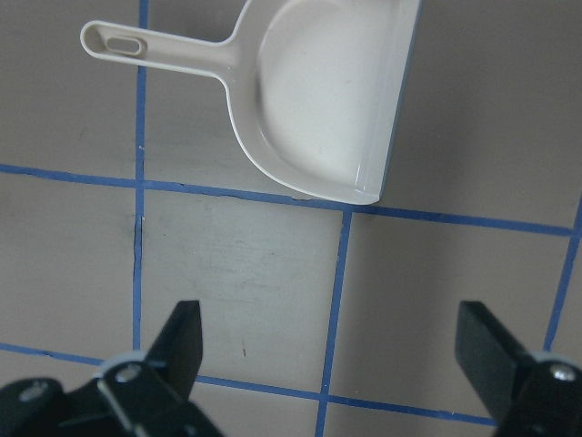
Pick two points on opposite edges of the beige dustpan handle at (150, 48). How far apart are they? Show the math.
Physical size ≈ 13.9 cm
Opposite edges: (81, 39), (235, 61)
Size in pixels = √((235 − 81)² + (61 − 39)²) = 156 px
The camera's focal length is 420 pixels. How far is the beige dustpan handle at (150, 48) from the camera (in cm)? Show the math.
Depth = focal length × physical size / size in pixels = 420 × 13.9 / 156 = 37.4 cm
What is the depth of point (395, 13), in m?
0.432
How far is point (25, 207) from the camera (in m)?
0.490
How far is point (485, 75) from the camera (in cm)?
43.1
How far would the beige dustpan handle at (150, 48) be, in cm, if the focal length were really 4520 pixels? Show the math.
Depth = focal length × physical size / size in pixels = 4520 × 13.9 / 156 = 402.7 cm
